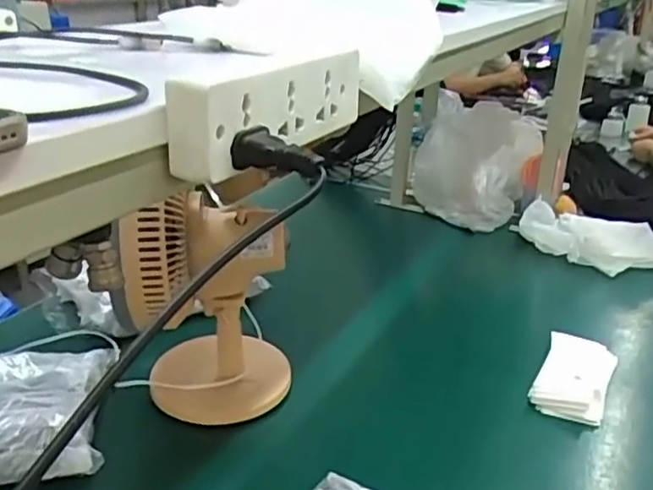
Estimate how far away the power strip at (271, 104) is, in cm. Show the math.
Opposite edges: (168, 136), (358, 102)
True span ≈ 11.5 cm
Apparent span = sqrt((358 - 168)^2 + (136 - 102)^2) = 193 px
Focal length ≈ 660 px
Depth = focal length * true span / apparent span = 660 * 11.5 / 193 = 39.3 cm
